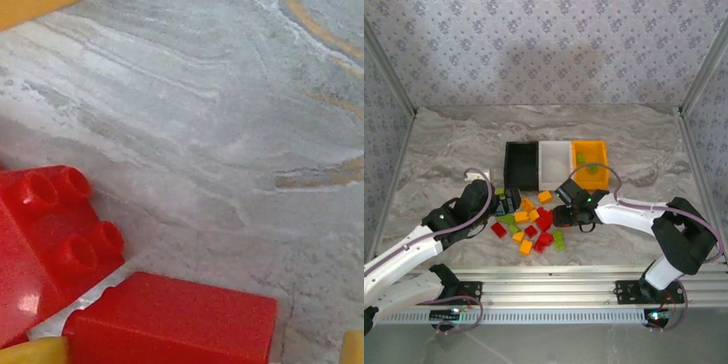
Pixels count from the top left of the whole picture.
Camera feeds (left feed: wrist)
deeper object, the spot at (x=244, y=330) vs the spot at (x=155, y=120) ... The spot at (x=155, y=120)
the spot at (x=166, y=130) range from camera ... 11.1 cm
the spot at (x=168, y=295) camera distance ... 10.3 cm
depth reading for the spot at (x=344, y=30) ... 9.8 cm
the spot at (x=244, y=330)–the spot at (x=166, y=130) distance ... 5.2 cm
